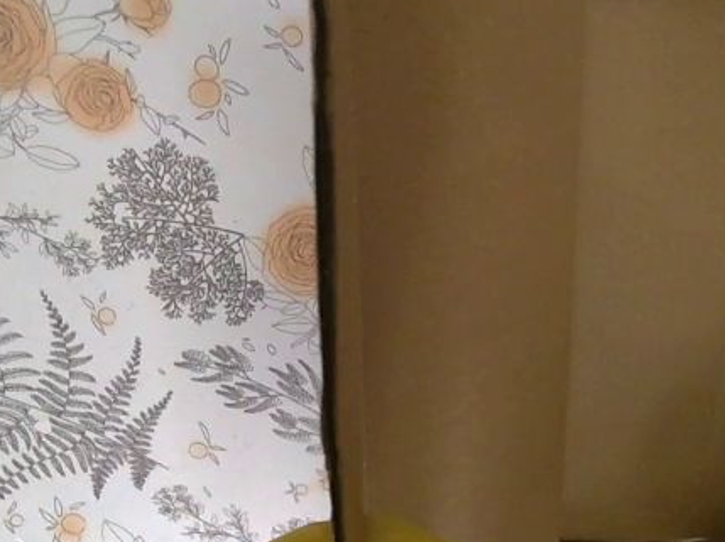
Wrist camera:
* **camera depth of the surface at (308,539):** 8.1cm
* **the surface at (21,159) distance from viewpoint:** 26.2cm
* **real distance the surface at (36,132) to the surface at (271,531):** 20.6cm
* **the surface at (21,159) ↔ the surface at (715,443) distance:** 33.6cm
